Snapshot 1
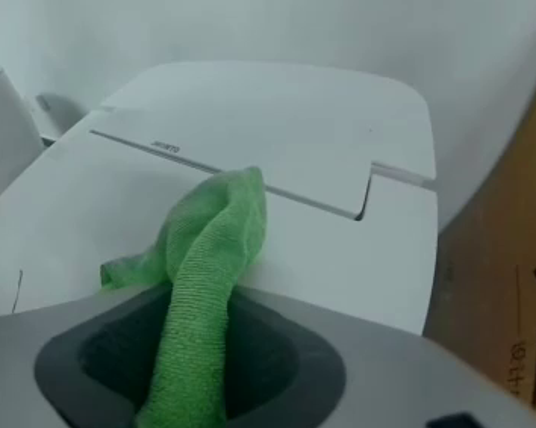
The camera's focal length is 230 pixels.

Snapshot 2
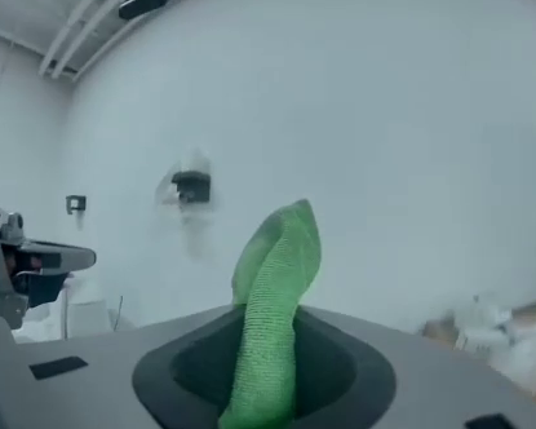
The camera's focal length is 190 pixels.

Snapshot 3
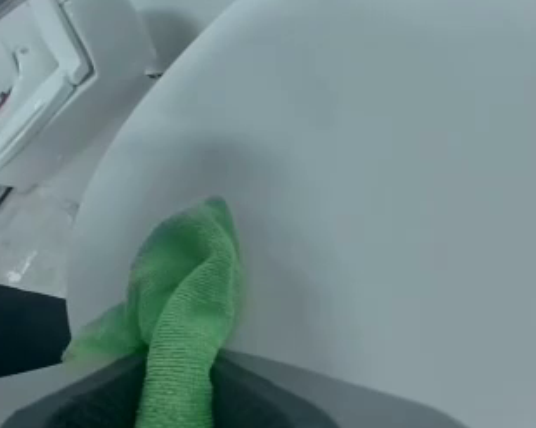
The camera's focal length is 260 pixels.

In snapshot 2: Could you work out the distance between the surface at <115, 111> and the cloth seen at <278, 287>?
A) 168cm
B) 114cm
A
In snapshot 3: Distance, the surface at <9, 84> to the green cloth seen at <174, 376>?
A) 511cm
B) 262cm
B
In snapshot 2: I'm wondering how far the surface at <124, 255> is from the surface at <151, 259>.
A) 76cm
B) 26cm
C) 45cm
B
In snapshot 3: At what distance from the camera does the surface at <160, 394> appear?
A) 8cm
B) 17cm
A
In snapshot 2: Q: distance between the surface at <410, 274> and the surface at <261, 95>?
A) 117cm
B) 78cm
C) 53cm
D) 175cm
B
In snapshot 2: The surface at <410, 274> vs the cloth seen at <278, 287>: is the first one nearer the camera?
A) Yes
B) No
B
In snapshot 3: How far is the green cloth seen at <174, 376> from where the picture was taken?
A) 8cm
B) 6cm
A
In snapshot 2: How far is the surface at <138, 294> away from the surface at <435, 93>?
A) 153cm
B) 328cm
A
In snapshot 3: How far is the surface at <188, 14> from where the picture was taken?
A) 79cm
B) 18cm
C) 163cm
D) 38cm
A
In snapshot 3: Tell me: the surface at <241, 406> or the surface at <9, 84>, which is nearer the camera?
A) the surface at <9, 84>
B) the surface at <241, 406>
B
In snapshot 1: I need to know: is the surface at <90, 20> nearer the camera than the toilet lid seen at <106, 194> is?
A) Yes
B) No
B
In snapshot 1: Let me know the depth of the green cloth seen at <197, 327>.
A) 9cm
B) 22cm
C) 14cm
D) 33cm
A
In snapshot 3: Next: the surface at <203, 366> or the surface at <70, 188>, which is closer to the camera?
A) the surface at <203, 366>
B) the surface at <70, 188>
A
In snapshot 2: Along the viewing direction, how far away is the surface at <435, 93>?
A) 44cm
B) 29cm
A
